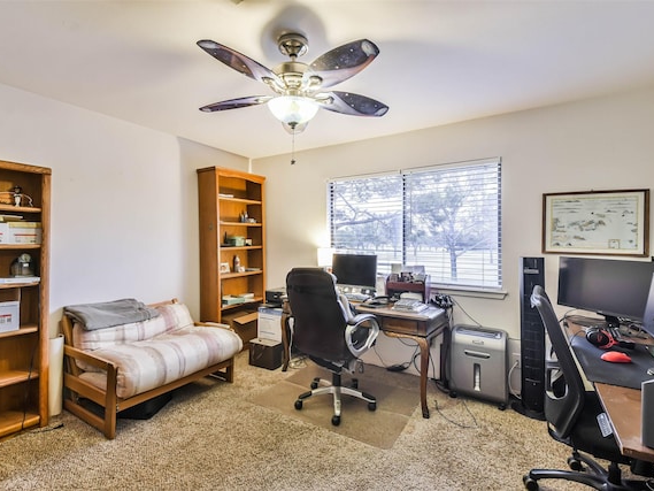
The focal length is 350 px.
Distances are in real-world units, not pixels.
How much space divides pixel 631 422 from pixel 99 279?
3.49m

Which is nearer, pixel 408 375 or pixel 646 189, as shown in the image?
pixel 646 189

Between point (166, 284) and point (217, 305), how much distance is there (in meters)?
0.57

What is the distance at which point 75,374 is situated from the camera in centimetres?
254

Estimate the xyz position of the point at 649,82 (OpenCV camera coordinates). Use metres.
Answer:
(2.19, -1.11, 2.41)

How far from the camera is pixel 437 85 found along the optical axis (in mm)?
2431

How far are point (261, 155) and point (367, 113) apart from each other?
2.45m

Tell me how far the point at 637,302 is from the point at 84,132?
417 centimetres

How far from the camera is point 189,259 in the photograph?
12.4ft

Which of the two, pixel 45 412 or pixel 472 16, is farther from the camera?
pixel 45 412

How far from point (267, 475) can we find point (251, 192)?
3228 mm

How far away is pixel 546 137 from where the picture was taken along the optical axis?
9.23ft

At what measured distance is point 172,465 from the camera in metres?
2.00

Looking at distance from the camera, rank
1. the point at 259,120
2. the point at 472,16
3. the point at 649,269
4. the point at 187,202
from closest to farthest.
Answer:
the point at 472,16, the point at 649,269, the point at 259,120, the point at 187,202

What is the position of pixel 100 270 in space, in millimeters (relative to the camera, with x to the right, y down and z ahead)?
(-1981, 221, 2979)

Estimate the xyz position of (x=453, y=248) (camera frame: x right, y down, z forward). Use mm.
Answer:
(1176, 32, 3268)

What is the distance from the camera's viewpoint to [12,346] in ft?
8.07

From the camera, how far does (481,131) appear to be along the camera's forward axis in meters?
3.09

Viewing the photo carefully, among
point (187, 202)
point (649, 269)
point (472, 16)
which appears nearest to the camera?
point (472, 16)

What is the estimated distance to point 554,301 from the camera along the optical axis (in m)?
2.79

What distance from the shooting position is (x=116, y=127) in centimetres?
307

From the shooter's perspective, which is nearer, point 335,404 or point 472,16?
point 472,16

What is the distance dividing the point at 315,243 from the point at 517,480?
9.17 ft
